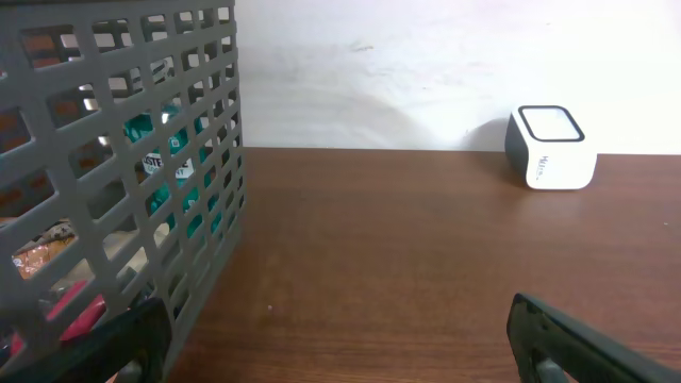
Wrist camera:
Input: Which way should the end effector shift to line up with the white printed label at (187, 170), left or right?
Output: left
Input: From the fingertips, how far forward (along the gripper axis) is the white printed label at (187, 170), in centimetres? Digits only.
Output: 14.9
